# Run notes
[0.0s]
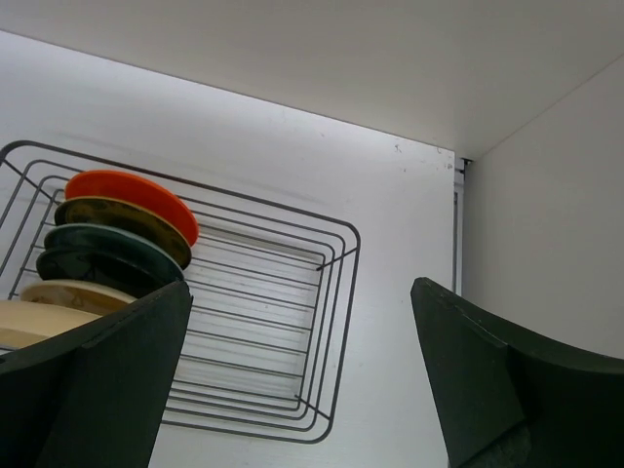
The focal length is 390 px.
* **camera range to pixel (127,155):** 540mm
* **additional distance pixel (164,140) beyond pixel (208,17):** 86mm
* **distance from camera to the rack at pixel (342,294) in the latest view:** 563mm
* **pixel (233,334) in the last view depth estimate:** 511mm
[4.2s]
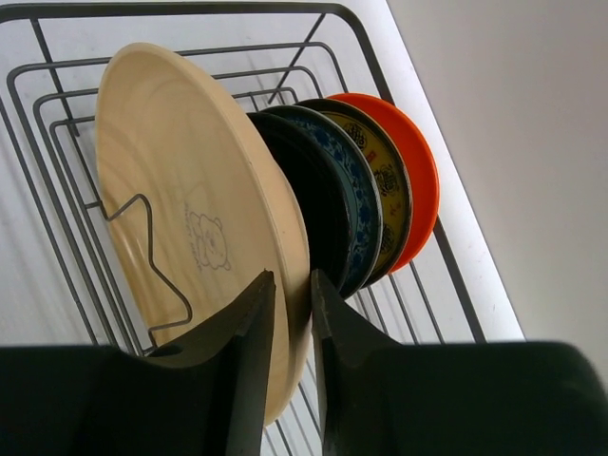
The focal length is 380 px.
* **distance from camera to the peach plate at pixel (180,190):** 205mm
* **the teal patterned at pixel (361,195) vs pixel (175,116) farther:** the teal patterned at pixel (361,195)
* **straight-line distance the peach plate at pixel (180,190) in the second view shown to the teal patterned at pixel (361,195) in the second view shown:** 107mm
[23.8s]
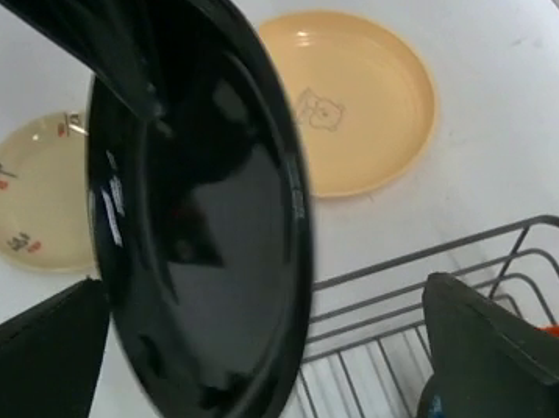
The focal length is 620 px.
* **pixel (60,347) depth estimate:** 120mm
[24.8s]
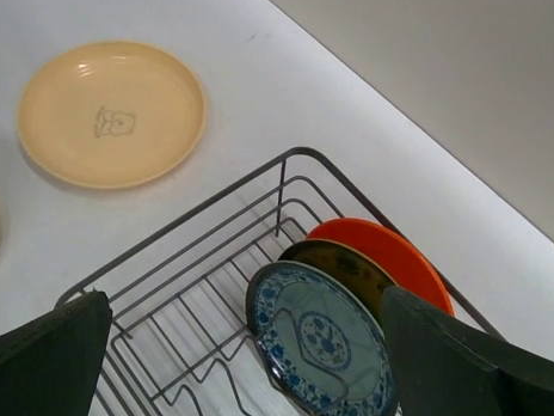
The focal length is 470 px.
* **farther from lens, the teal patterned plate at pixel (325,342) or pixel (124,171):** pixel (124,171)
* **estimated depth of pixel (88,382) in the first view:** 83mm
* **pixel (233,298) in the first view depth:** 524mm
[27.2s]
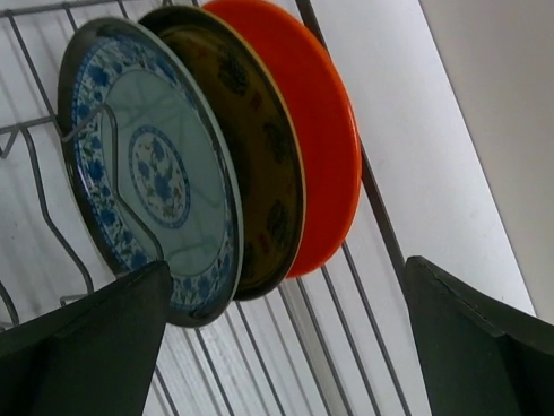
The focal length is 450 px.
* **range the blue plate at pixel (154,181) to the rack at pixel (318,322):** 174mm
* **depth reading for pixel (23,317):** 262mm
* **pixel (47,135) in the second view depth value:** 274mm
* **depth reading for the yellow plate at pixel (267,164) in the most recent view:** 212mm
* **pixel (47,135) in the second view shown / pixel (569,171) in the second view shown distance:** 492mm
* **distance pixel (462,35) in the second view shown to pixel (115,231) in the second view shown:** 426mm
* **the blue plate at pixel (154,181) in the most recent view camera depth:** 230mm
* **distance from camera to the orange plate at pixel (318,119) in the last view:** 196mm
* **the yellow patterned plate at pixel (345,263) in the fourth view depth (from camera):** 359mm
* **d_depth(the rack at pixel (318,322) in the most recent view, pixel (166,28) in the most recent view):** 120mm
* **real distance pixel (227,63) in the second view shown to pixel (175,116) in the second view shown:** 207mm
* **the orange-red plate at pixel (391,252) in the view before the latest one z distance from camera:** 343mm
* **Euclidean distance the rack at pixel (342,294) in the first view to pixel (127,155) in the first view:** 365mm
